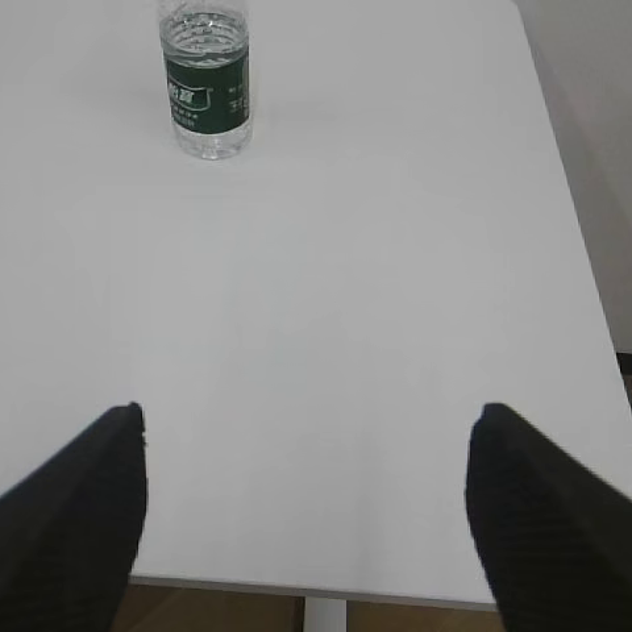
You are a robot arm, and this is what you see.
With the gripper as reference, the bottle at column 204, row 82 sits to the left.
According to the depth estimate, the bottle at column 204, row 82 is 43.1 centimetres from the camera.
